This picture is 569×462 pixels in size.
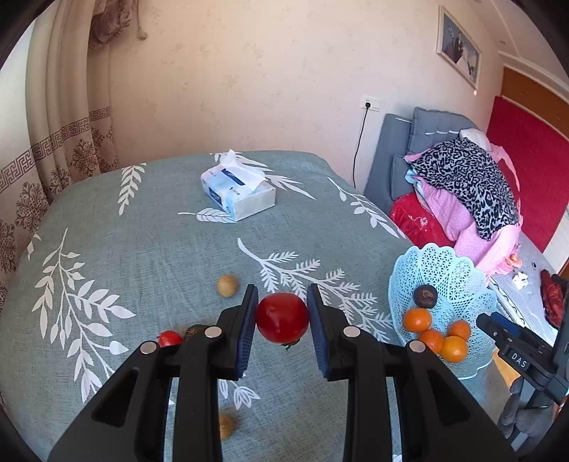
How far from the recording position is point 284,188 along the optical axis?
0.465 metres

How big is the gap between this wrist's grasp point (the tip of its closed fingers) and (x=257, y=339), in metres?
0.132

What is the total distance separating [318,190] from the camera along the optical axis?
1.588 ft

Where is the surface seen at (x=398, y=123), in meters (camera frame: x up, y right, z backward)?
(0.794, 0.834, -1.261)

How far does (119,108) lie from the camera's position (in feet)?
2.296

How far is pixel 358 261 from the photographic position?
1.110 feet

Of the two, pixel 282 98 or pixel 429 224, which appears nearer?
pixel 282 98

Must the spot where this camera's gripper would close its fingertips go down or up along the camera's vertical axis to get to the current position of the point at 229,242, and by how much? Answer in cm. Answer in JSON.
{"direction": "up", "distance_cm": 2.3}

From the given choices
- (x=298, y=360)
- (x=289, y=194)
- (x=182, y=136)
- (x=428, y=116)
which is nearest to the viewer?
(x=298, y=360)

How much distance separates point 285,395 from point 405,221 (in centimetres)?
142.6

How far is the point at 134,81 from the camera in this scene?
2.140ft

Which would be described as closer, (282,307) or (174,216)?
(282,307)

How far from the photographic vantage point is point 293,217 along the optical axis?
1.302 feet

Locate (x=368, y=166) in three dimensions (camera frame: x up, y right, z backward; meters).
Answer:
(0.529, 0.662, -1.539)

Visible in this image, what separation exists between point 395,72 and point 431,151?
2.061ft

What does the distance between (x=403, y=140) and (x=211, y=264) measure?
160.6 cm

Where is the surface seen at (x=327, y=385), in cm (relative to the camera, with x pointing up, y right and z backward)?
(-16.3, 4.9, -19.2)

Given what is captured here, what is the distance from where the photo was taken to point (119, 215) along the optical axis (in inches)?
13.25

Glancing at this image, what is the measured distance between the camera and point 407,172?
1295 millimetres

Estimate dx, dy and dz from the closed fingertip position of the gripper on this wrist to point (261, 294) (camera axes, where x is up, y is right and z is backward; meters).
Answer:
(-0.042, -0.026, -0.143)

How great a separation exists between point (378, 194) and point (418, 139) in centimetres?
54.3

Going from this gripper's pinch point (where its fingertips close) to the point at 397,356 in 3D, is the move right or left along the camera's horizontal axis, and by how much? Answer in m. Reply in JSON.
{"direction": "right", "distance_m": 0.044}

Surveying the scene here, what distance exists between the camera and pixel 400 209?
52.94 inches

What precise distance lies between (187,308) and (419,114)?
1.645m

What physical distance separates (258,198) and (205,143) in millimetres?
844

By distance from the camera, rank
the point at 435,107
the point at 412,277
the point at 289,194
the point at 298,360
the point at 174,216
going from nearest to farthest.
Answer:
the point at 298,360, the point at 412,277, the point at 174,216, the point at 289,194, the point at 435,107

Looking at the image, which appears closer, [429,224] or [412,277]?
[412,277]
